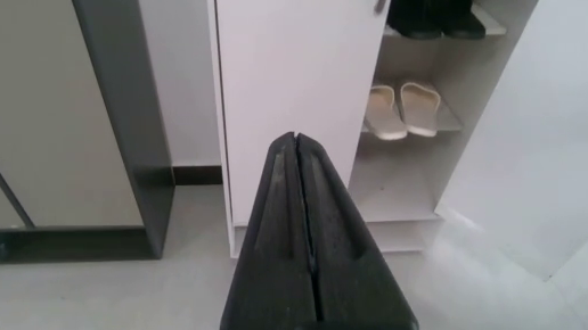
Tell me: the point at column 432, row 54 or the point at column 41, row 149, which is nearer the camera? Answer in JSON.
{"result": "point at column 41, row 149"}
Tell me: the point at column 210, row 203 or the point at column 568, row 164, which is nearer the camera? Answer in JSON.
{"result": "point at column 568, row 164"}
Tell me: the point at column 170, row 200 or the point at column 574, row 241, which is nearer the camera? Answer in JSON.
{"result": "point at column 574, row 241"}
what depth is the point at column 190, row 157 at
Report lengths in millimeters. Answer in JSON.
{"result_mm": 1004}
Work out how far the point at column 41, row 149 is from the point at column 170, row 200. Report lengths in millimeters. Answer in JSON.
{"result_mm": 402}
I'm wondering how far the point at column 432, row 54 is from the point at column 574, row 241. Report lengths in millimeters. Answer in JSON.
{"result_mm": 476}
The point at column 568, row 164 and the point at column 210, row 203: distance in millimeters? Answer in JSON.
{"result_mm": 779}
